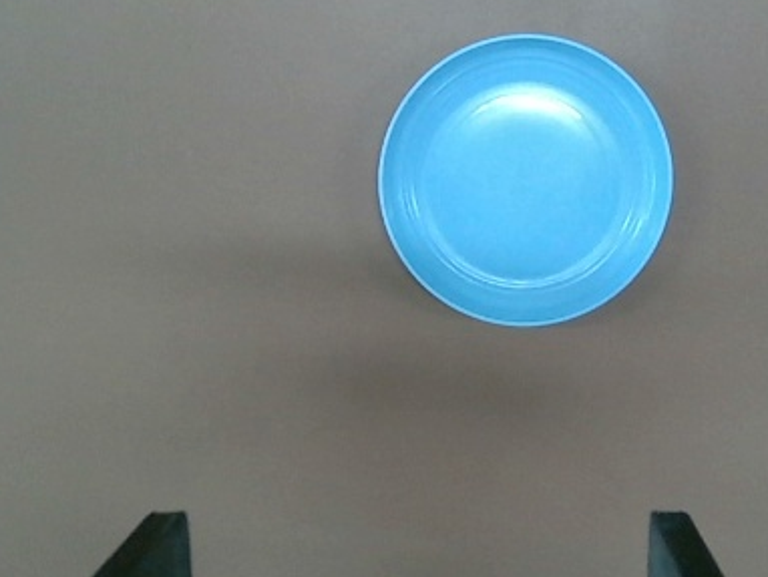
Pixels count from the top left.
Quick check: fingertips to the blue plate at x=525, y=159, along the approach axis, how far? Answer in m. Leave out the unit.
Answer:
0.381
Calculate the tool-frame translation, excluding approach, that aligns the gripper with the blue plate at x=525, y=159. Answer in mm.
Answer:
right: 47, up: 80
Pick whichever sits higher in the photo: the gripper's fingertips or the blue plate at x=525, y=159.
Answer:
the blue plate at x=525, y=159
